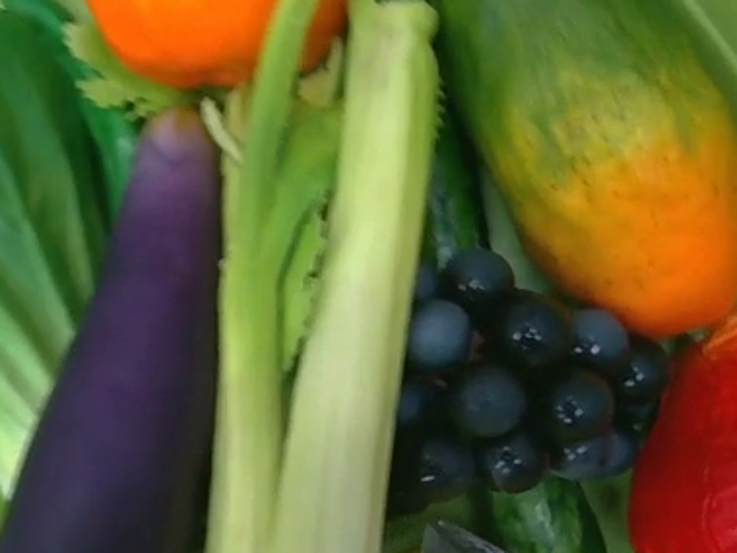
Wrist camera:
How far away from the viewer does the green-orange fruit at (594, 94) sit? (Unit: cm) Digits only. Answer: 20.7
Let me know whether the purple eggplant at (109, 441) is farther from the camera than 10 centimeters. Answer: yes
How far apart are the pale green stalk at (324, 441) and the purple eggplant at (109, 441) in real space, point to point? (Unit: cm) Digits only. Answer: 5.2
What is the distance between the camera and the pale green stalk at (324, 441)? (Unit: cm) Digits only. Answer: 18.4
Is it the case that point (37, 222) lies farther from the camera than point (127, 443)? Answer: yes
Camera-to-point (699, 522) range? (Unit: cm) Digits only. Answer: 20.0
